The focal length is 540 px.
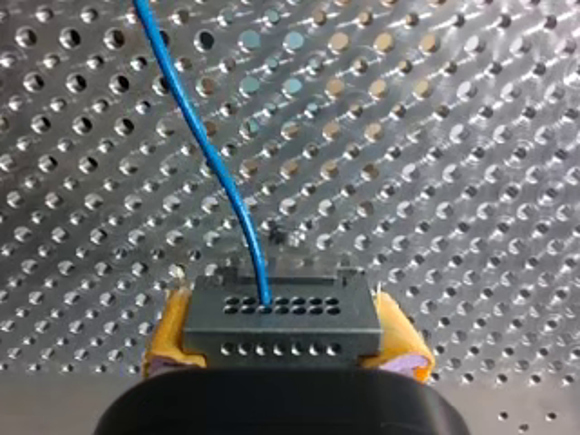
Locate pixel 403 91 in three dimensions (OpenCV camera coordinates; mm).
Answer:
(52, -58, 256)

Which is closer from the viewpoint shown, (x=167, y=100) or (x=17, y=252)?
(x=167, y=100)

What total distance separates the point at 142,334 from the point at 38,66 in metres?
0.155

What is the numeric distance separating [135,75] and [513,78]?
0.567 ft

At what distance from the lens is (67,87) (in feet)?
0.835

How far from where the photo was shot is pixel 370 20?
0.796 ft

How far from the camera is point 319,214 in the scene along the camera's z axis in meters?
0.282

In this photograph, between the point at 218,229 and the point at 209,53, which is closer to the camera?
the point at 209,53

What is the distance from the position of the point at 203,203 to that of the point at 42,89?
0.092m

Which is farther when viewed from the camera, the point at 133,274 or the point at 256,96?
the point at 133,274

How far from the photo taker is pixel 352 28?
24.4 centimetres

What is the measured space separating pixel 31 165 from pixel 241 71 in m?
0.116

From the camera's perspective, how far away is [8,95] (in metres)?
0.256

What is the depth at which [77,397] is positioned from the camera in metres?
0.336

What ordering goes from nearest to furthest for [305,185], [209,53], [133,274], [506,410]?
[209,53]
[305,185]
[133,274]
[506,410]

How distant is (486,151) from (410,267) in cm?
7.2

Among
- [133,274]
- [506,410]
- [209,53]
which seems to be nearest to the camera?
[209,53]

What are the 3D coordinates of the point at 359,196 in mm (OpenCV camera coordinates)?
(35, -11, 278)

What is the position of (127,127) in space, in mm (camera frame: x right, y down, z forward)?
(-79, -44, 266)

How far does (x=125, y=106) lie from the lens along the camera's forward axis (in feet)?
0.847

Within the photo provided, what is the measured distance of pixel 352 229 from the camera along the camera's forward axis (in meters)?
0.286

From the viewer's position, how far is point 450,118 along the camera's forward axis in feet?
0.857

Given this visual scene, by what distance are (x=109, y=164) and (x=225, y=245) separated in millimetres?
72
